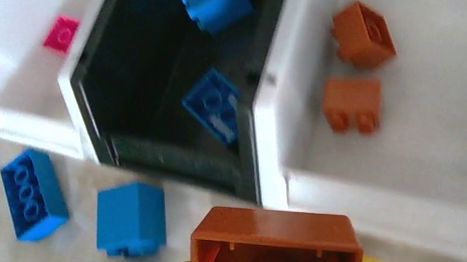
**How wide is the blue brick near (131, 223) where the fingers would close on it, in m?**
Around 0.043 meters across.

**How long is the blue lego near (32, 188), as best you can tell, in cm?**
Somewhere around 6.7 centimeters.

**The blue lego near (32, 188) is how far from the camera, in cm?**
Approximately 29.3 centimeters.

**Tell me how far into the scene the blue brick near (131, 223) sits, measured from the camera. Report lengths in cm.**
24.4 centimeters or so.

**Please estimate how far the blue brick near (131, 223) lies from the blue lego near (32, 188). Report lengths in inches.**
Approximately 4.1 inches.

